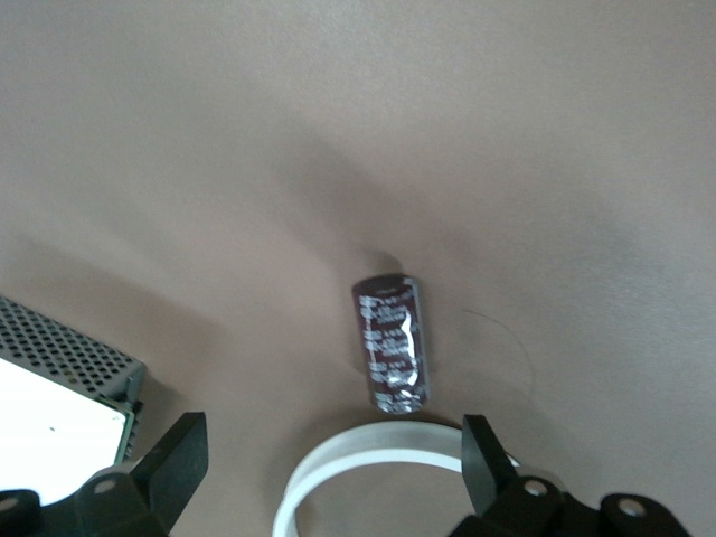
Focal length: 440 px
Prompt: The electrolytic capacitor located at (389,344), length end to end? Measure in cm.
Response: approximately 6.6 centimetres

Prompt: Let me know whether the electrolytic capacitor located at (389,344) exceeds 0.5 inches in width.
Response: yep

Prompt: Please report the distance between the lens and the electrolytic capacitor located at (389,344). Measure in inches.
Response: approximately 7.7 inches

